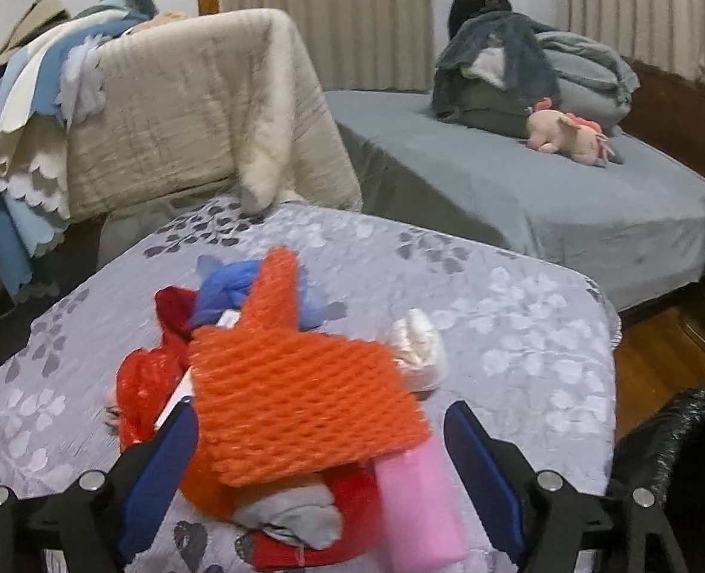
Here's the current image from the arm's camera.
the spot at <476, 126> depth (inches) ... 52
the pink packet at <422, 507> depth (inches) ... 6
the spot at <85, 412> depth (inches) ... 9
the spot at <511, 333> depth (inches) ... 12
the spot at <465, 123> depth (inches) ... 54
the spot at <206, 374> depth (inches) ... 5
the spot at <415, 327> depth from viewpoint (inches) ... 10
